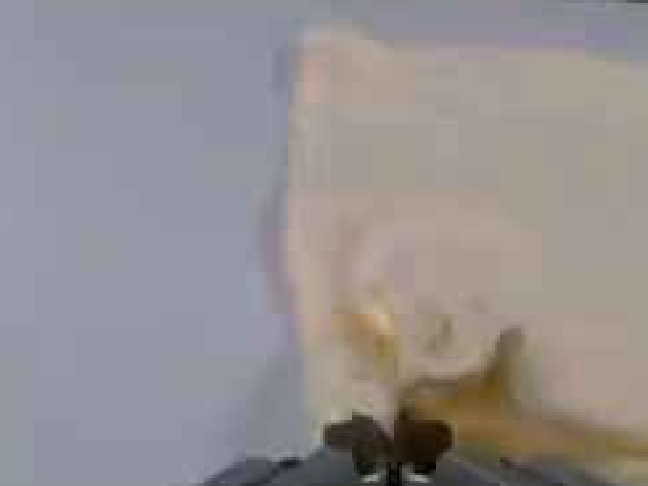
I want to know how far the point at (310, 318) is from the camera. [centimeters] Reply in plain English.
The range from the camera to the point at (310, 318) is 27.0 cm.
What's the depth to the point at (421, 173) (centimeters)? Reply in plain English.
Measured from the camera, the point at (421, 173) is 34.8 cm away.
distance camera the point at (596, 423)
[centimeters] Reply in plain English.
The depth of the point at (596, 423) is 24.1 cm.
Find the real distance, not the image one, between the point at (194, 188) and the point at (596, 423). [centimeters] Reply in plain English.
The real-world distance between the point at (194, 188) and the point at (596, 423) is approximately 16.9 cm.
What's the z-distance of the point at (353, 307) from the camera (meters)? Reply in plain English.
The point at (353, 307) is at a depth of 0.273 m.
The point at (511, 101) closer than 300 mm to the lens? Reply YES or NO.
NO
